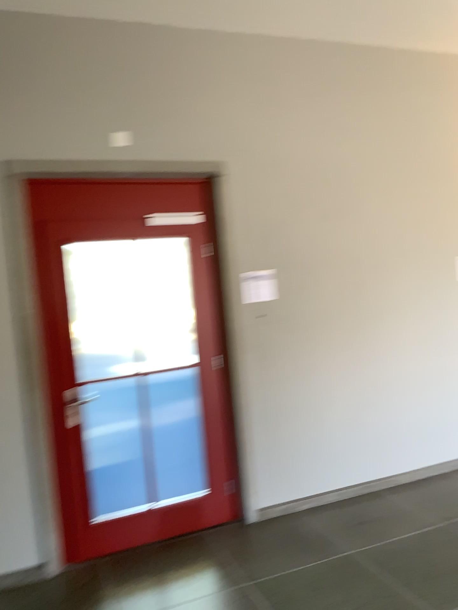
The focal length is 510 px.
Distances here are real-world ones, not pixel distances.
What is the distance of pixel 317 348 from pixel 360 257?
2.51 feet

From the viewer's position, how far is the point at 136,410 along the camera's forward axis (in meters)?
3.30

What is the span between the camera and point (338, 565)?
9.23 ft

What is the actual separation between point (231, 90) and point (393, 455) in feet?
9.66

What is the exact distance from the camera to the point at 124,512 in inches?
129

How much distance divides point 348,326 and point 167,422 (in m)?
1.49

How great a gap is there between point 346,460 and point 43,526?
6.94 feet

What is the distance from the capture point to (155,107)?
10.8 ft

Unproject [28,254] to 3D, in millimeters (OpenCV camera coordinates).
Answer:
(-1176, -256, 3010)

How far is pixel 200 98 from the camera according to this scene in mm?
3416

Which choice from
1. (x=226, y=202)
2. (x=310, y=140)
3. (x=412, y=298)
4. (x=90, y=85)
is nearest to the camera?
(x=90, y=85)

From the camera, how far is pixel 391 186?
3934 mm

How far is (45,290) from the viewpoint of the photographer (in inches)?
121

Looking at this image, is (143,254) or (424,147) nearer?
(143,254)

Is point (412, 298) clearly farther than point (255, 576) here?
Yes

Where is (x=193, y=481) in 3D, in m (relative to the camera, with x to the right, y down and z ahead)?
(-0.23, 1.24, 3.44)

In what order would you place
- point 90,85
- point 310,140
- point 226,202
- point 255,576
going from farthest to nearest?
point 310,140, point 226,202, point 90,85, point 255,576

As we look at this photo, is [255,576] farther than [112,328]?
No

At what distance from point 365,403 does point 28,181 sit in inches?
110

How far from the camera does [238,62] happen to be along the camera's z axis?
351cm

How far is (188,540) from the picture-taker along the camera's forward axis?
324cm

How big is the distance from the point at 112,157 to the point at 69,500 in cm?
214

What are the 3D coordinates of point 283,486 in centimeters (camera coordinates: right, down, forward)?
(39, 132, 359)
